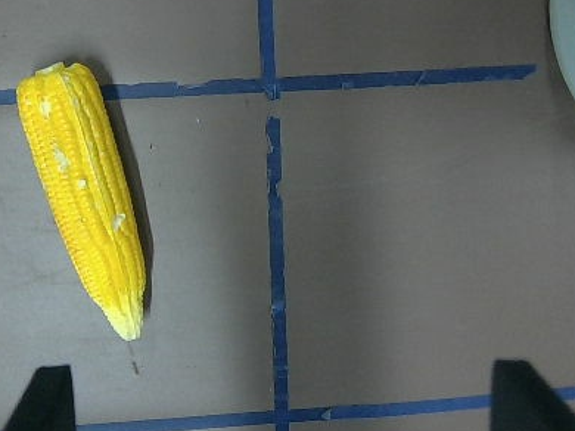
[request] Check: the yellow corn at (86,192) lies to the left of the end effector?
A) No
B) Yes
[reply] B) Yes
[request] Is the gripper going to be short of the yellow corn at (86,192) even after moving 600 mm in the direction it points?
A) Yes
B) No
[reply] B) No
